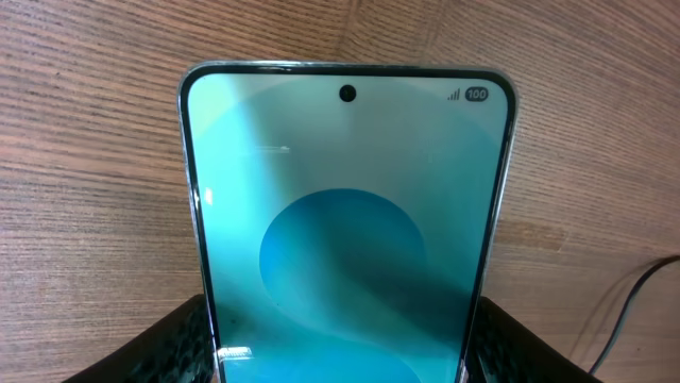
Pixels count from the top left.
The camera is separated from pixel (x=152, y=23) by 11 centimetres.
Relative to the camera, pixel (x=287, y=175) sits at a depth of 8 centimetres.
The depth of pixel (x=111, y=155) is 12 centimetres.
